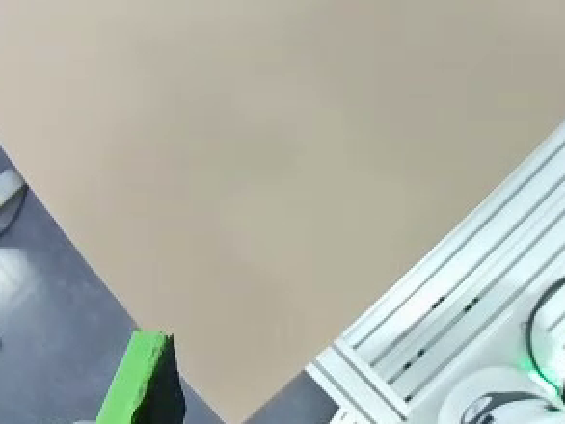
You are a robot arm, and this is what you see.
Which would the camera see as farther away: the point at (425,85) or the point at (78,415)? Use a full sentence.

Given the point at (425,85) and the point at (78,415), the farther one from the lens is the point at (78,415).

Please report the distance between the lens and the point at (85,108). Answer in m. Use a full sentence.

Measured from the camera, the point at (85,108) is 0.753 metres away.

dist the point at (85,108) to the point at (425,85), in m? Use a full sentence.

The 3D distance between the point at (85,108) and the point at (425,85) comes to 0.370 metres.

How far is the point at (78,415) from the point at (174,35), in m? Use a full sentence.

The actual distance between the point at (78,415) and the point at (174,35) is close to 1.195 metres.

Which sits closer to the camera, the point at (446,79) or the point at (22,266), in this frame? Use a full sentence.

Out of the point at (446,79) and the point at (22,266), closest to the camera is the point at (446,79).

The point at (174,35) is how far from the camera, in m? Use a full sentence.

Looking through the camera, the point at (174,35) is about 0.746 metres away.

